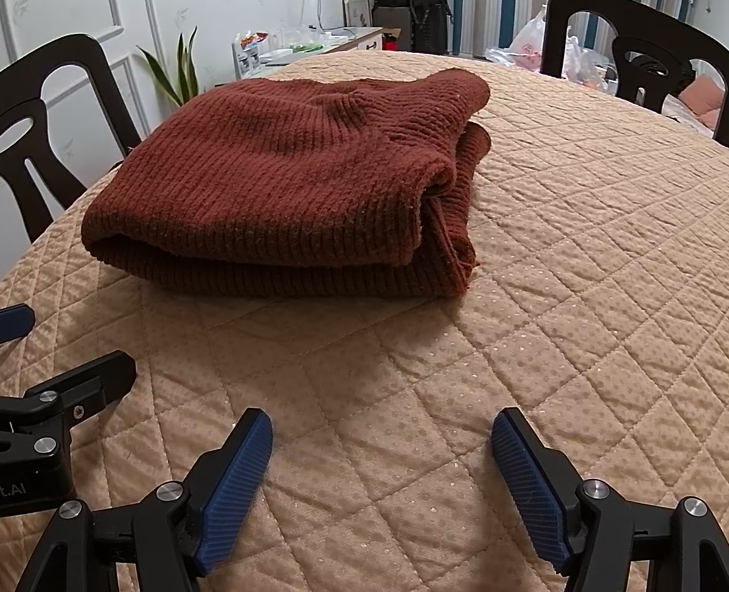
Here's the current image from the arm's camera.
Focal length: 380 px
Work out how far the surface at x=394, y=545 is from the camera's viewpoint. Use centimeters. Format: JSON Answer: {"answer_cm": 8.9}
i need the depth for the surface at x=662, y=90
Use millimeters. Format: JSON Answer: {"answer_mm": 416}
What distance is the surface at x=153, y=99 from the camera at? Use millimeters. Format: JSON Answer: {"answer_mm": 1187}
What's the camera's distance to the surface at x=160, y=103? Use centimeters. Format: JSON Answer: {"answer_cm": 122.9}
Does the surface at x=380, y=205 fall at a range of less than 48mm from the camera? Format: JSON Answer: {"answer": false}
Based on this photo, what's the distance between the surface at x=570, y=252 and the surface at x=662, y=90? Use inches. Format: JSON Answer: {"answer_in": 23.1}
